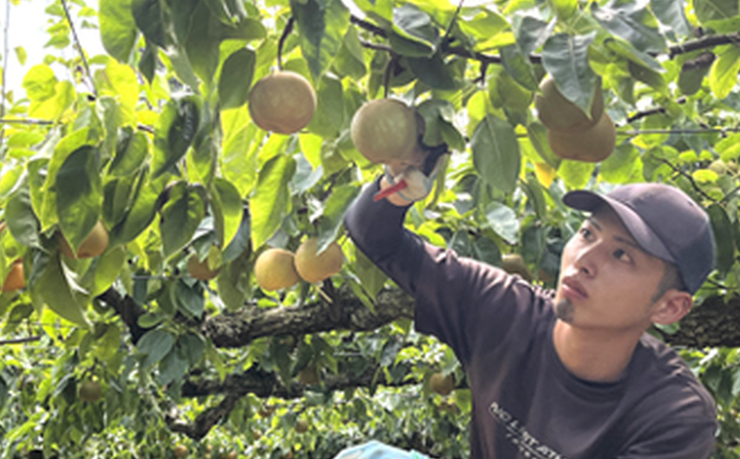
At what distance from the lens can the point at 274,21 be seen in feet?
6.64

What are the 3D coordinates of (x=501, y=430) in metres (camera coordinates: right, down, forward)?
(0.29, 0.45, 2.28)

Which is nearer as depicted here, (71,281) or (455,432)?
(71,281)

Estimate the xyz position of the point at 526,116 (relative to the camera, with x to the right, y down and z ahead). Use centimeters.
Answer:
(32, -23, 207)

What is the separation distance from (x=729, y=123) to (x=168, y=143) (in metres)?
2.26

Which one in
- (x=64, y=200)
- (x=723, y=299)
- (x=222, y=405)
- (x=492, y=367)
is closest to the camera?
(x=64, y=200)

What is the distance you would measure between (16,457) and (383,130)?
1178 cm

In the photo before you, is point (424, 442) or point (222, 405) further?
point (424, 442)

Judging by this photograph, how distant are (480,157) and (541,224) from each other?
1832 mm

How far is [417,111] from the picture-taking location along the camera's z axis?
199 centimetres

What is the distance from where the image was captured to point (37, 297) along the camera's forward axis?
251cm

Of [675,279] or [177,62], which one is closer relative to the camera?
[177,62]

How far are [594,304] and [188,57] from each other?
1.10 meters

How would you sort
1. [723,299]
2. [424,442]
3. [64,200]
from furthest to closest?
[424,442]
[723,299]
[64,200]

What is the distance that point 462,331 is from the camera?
249 centimetres

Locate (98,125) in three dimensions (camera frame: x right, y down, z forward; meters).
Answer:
(-0.56, -0.22, 2.04)

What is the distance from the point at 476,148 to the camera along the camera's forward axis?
2031mm

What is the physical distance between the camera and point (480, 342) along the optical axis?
2.43 metres

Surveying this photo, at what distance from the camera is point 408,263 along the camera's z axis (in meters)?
2.49

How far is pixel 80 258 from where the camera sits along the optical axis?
2418mm

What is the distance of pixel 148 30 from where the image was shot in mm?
1592

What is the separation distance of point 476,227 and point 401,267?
1.46 metres

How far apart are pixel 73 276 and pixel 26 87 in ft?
1.58
